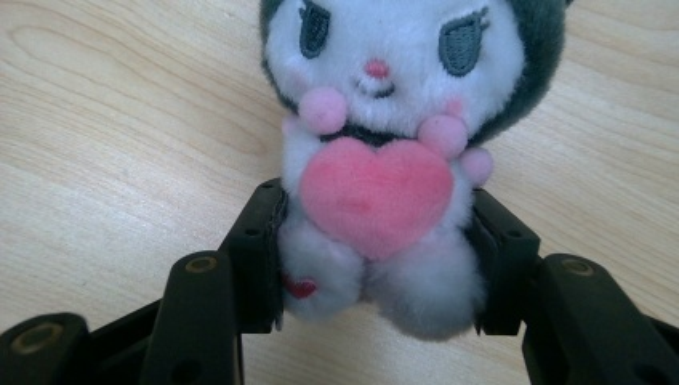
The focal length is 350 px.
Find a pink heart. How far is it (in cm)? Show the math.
Position in the image: (375, 193)
Edge pixels: (318, 154), (433, 224)
Apparent size = sqrt((433 - 318)^2 + (224 - 154)^2) = 135 px
Physical size: about 2.9 cm
Distance = focal length * physical size / apparent size = 350 * 2.9 / 135 = 7.5 cm
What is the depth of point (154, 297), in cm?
13.7
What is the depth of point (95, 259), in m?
0.134
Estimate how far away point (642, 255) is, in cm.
14.4
